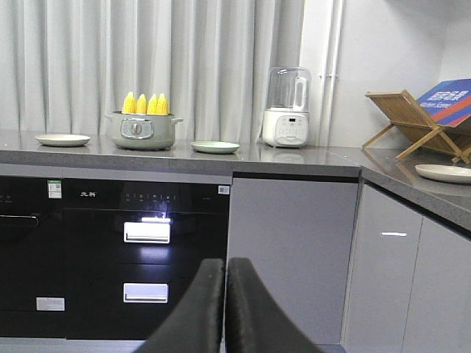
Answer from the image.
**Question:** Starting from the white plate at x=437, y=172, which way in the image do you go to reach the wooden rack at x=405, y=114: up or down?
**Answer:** Up

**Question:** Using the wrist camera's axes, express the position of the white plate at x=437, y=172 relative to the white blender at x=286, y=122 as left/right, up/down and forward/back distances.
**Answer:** 35.3 cm right, 24.6 cm down, 62.8 cm back

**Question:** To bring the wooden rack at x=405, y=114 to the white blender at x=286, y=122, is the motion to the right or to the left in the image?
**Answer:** Left

